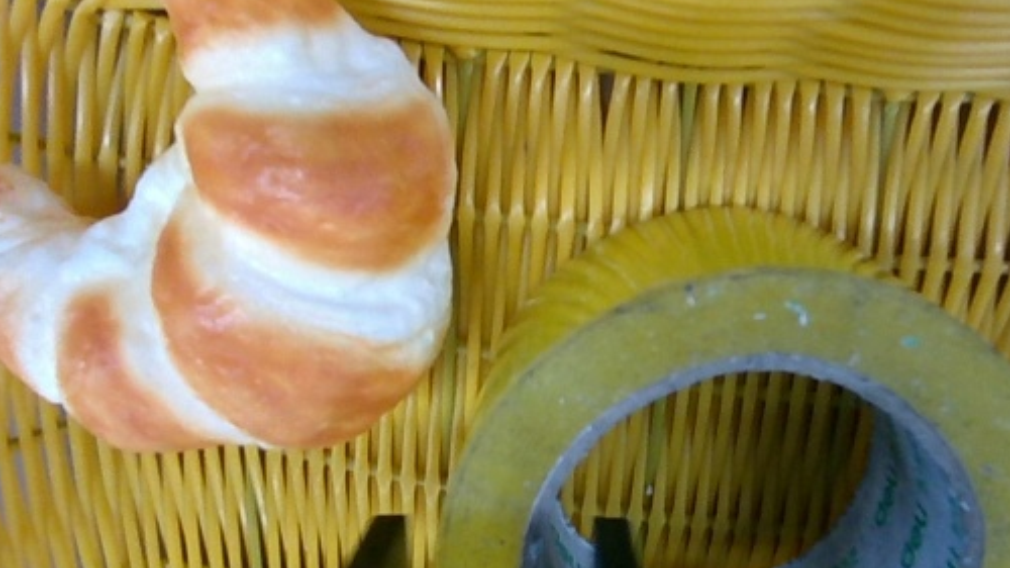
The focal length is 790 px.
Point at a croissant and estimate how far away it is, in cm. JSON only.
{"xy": [237, 239], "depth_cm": 12.5}
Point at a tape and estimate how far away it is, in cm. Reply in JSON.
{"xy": [782, 498], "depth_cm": 18.9}
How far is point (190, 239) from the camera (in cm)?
12.9
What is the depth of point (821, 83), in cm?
16.0
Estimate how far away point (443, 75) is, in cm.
16.3
